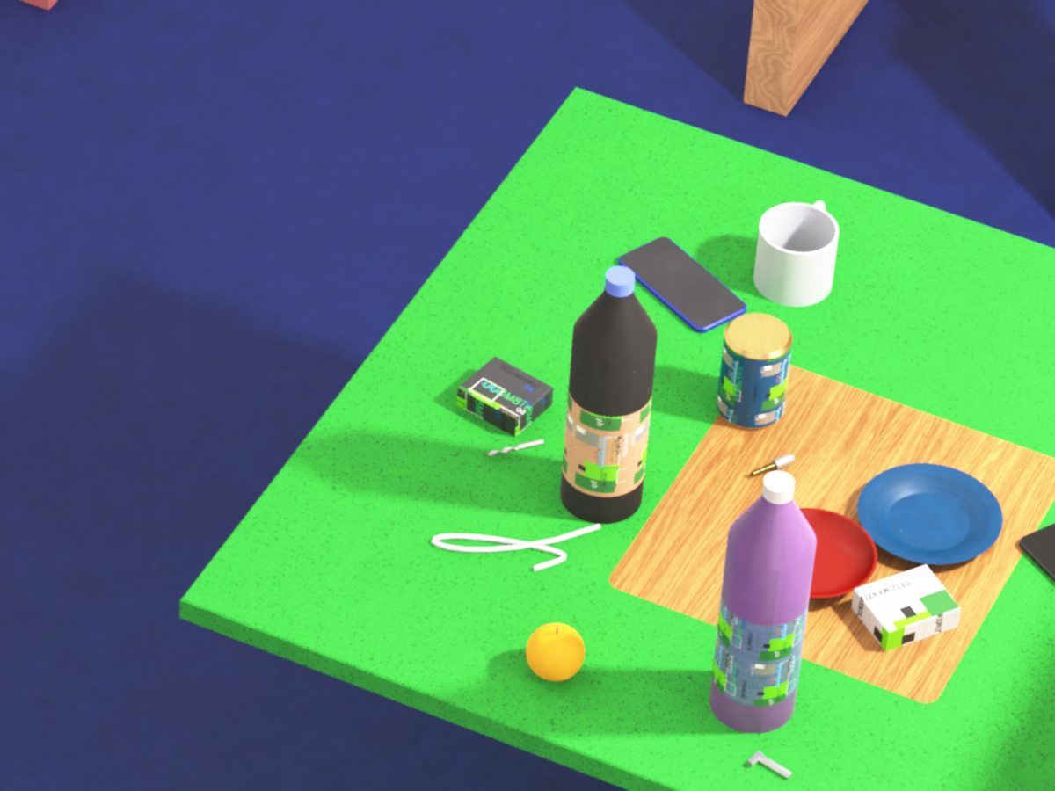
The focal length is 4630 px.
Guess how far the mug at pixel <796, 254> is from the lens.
Roughly 513 centimetres.

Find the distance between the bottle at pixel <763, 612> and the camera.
Estimated at 458 centimetres.

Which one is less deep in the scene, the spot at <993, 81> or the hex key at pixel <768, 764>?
Going with the hex key at pixel <768, 764>.

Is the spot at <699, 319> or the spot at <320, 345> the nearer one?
The spot at <699, 319> sits closer.

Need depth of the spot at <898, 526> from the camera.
492 centimetres from the camera.

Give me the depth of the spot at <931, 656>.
It's about 479 centimetres away.

